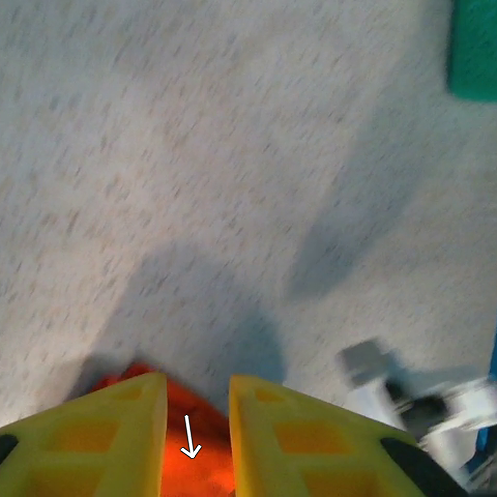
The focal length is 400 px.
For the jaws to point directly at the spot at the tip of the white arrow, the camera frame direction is down.
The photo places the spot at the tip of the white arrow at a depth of 226 mm.
